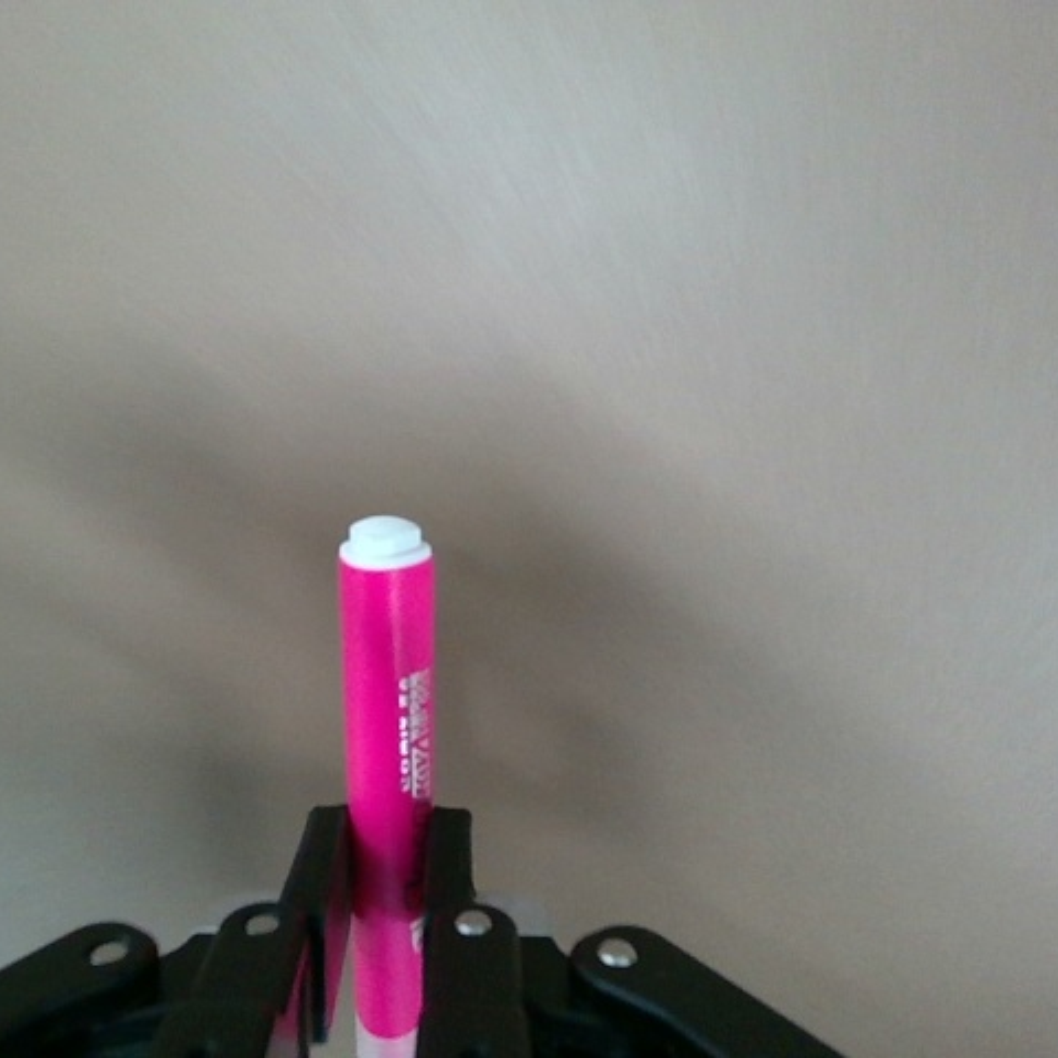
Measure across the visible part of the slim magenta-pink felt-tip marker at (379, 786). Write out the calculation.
Actual span ≈ 1.5 cm
Edges: (347, 786), (430, 786)
Span in the image = 430 - 347 = 83 px
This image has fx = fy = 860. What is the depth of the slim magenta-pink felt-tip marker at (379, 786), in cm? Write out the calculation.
Distance = focal length · actual span / span in the image = 860 · 1.5 / 83 = 15.5 cm
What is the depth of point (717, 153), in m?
0.172
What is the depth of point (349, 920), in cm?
16.0
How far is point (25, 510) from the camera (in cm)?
20.0
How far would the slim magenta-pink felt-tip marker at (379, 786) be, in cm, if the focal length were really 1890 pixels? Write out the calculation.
Distance = focal length · actual span / span in the image = 1890 · 1.5 / 83 = 34.2 cm
